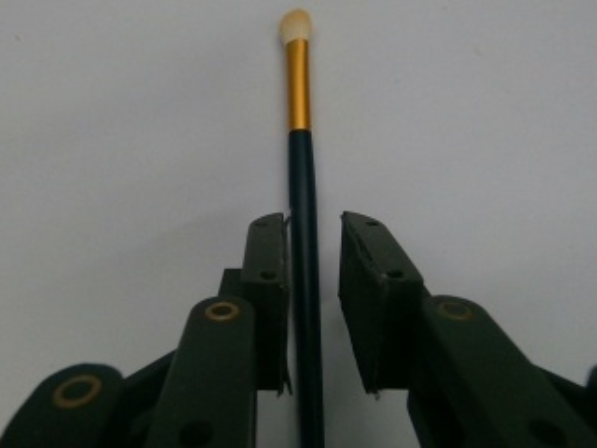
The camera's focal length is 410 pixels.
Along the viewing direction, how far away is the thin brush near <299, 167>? Around 4.8 inches.
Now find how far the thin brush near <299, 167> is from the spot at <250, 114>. Around 1.1 inches.
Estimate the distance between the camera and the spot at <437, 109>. Around 5.4 inches.
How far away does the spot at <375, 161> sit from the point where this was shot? Around 5.1 inches.
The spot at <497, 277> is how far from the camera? Around 4.7 inches.
